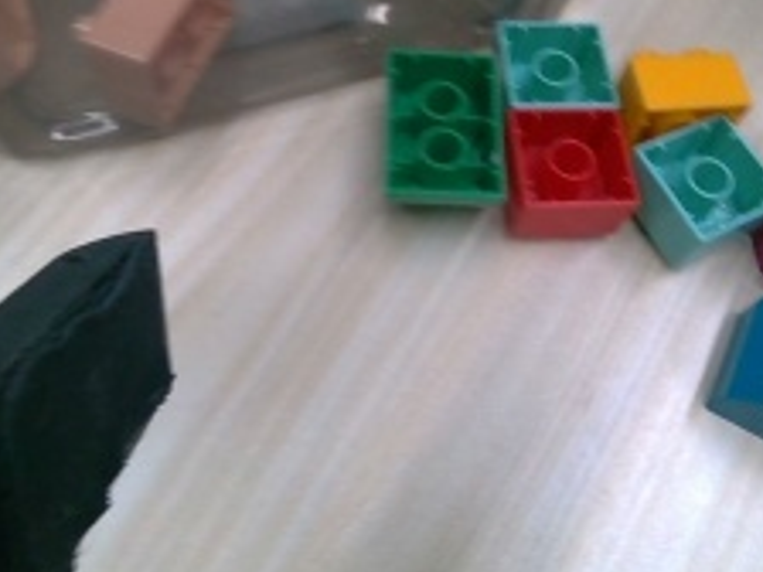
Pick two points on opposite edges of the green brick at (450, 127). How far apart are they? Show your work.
Actual size ≈ 3.3 cm
Edges: (386, 127), (502, 127)
Size in the image = 502 - 386 = 116 px
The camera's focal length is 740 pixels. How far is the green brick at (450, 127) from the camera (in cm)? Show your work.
Depth = focal length · actual size / size in the image = 740 · 3.3 / 116 = 21.1 cm
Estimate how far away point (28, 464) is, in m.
0.07
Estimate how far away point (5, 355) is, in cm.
6.6
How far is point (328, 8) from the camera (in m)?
0.20
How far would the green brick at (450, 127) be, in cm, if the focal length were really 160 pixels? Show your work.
Depth = focal length · actual size / size in the image = 160 · 3.3 / 116 = 4.6 cm
